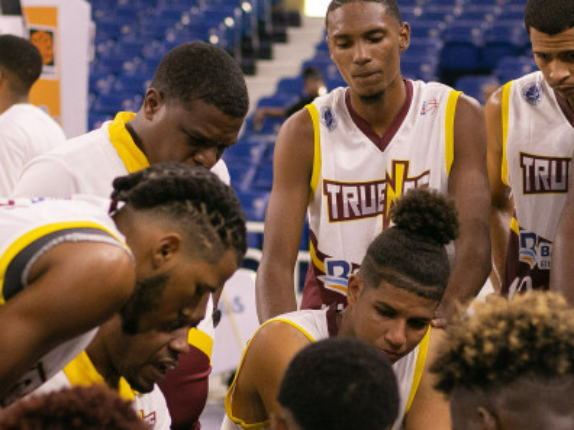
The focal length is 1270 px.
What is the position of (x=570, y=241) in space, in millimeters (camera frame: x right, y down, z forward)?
(751, 69, 3375)

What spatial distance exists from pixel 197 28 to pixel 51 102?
8034 millimetres

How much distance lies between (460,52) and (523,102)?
10580mm

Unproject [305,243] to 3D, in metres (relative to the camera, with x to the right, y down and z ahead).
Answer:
(0.14, 0.22, 9.78)

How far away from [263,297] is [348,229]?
0.34 metres

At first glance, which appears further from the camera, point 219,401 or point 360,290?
point 219,401

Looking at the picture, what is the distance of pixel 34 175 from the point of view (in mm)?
3658

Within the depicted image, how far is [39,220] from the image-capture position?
7.25 feet

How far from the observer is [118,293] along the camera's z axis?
2.14m

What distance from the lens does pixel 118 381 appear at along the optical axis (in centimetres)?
269

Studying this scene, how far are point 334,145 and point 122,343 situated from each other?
1.64 meters

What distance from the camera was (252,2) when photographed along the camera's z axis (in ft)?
56.8

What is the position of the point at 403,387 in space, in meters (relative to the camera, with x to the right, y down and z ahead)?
(0.32, 0.47, 3.46)

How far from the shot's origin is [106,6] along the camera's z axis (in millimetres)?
17666

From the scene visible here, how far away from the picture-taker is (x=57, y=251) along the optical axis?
2.13 m

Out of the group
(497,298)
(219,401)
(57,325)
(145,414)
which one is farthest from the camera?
(219,401)

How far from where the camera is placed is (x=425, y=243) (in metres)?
3.24

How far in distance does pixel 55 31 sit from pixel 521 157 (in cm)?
484

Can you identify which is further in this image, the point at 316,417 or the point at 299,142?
the point at 299,142

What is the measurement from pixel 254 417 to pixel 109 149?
0.88m

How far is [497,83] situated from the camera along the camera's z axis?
42.4ft

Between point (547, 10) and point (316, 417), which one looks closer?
point (316, 417)

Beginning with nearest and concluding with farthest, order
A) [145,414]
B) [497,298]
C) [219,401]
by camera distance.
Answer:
[497,298] < [145,414] < [219,401]
